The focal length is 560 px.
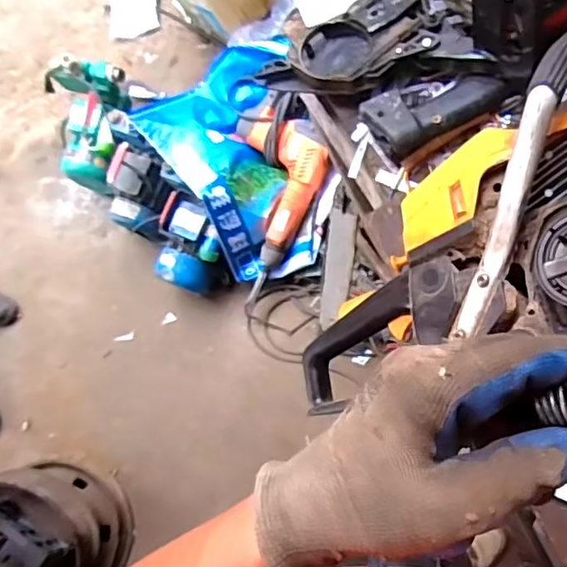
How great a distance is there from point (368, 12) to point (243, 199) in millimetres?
765

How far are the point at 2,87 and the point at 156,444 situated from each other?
124.1 cm

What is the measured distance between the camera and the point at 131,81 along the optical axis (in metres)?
1.764

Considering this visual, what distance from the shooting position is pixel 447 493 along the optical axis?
188 mm

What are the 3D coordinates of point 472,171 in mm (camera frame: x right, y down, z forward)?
(152, -87, 433)

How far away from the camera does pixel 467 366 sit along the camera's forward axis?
198mm

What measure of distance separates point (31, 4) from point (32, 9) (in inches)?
0.76

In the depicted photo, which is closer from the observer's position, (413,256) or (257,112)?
(413,256)

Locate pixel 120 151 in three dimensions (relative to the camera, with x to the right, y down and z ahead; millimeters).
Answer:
(-349, -291, 1494)

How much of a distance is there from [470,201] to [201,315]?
3.825 ft

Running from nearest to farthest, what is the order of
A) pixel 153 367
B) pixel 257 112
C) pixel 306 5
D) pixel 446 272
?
pixel 446 272, pixel 306 5, pixel 257 112, pixel 153 367

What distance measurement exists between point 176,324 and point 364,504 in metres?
1.391

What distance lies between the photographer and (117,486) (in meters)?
1.525

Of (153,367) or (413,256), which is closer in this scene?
(413,256)

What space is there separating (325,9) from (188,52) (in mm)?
1160

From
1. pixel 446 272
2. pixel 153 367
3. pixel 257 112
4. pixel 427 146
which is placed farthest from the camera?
pixel 153 367

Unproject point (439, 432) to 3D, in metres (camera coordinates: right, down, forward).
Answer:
(0.059, 0.056, 0.198)

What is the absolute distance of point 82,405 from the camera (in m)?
1.576

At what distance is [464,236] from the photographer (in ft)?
1.414

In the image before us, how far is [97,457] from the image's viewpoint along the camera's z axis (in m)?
1.548

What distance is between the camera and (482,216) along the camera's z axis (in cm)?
43.2

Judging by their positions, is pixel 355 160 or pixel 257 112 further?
pixel 257 112

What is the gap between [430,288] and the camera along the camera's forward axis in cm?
43.8
